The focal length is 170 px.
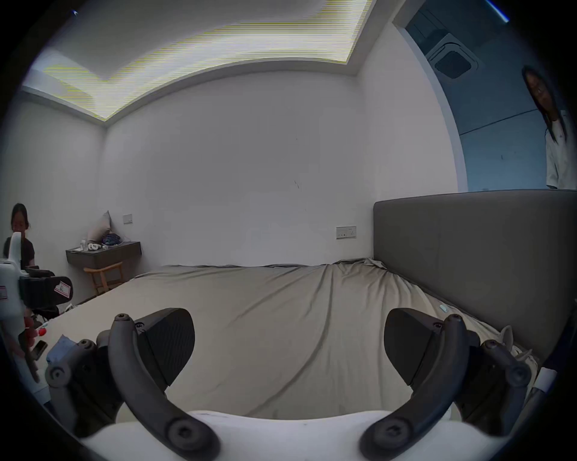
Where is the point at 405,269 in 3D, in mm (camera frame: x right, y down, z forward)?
(734, 245, 894)

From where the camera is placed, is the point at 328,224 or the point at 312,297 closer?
the point at 312,297

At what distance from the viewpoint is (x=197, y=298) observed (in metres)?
0.792

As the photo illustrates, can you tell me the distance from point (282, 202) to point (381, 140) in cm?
97.8

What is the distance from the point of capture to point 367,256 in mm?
1395

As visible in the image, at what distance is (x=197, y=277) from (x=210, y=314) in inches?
21.57

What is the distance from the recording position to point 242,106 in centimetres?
122.8

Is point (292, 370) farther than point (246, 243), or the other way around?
point (246, 243)

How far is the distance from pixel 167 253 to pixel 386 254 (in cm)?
189.9

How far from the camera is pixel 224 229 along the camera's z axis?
4.430 feet

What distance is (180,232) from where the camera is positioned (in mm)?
1345

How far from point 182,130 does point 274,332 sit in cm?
176.7

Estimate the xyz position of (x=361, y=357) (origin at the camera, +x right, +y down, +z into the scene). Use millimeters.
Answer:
(219, 380, 394)

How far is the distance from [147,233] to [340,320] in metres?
1.814

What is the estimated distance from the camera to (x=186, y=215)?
52.38 inches

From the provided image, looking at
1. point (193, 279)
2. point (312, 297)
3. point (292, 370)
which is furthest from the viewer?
point (193, 279)

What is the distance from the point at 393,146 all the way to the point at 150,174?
7.080 ft

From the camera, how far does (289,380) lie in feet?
1.109

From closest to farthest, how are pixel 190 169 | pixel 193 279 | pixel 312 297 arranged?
pixel 312 297, pixel 193 279, pixel 190 169

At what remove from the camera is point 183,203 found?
131.8cm

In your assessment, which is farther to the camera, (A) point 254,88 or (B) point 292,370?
(A) point 254,88

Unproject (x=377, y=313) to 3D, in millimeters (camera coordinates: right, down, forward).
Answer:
(378, 348, 607)

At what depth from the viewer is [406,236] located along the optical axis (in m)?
0.882
